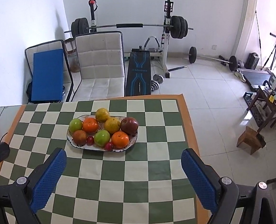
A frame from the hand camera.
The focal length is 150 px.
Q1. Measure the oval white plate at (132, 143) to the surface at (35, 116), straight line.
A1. 0.511 meters

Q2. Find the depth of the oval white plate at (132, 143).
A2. 0.524 meters

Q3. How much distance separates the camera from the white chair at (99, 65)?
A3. 1.214 meters

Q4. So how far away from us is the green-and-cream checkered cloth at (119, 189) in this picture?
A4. 0.439 meters

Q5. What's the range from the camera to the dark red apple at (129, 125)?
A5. 0.524 meters

